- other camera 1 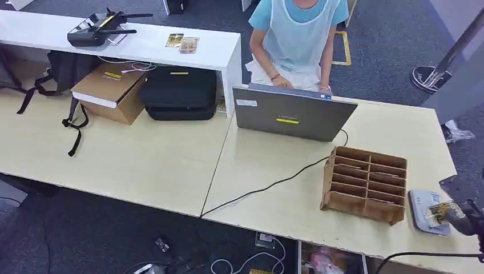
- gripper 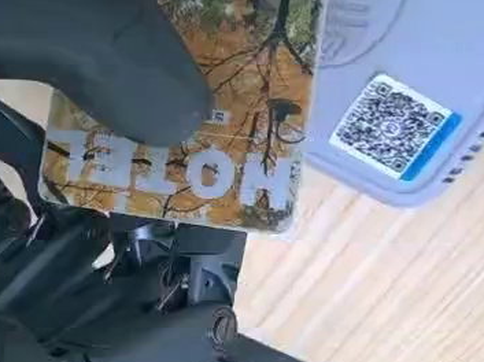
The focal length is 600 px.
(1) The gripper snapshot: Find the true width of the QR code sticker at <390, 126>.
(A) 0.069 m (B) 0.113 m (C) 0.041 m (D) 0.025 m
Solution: (D) 0.025 m
